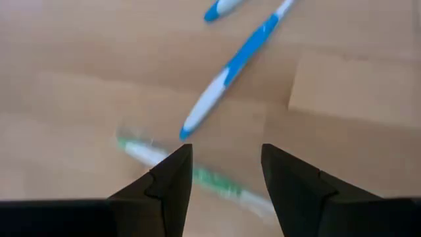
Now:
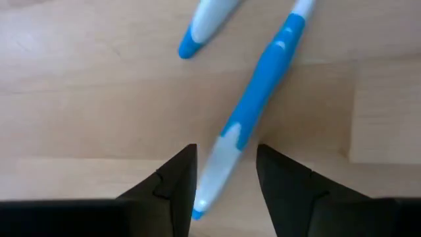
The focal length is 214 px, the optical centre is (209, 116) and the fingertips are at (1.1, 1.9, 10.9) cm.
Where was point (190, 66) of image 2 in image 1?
[208, 28]
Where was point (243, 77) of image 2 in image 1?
[240, 42]
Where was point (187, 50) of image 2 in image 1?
[210, 15]
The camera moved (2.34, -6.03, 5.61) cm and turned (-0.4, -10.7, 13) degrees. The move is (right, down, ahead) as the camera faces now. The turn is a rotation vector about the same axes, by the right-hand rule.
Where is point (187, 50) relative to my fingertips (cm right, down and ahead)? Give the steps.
In image 1: (210, 15)
Lens distortion: small
Corrected for the turn = (210, 15) rotated by (0.4, 10.7, -13) degrees = (227, 10)
Shift in x = 227 - 187 = 40 px
Pixels from centre = 227 - 209 = 18 px
Depth = (focal length × move right - pixels from centre × move ahead) / shift = (214 × 2.34 - 18 × 5.61) / 40 = (500.76 - 100.98) / 40 = 399.78 / 40 = 10.0 cm
Right of the camera = (x - centre x) × depth / focal length = (187 - 209) × 10.0 / 214 = -1.0 cm
Down from the camera = (y - centre y) × depth / focal length = (50 - 116) × 10.0 / 214 = -3.1 cm
From the fingertips = (right, down, depth) - fingertips = (-1.0, -3.1, 10.0) - (1.1, 1.9, 10.9) = (-2.1, -5.0, -0.9) cm
Between the fingers? no
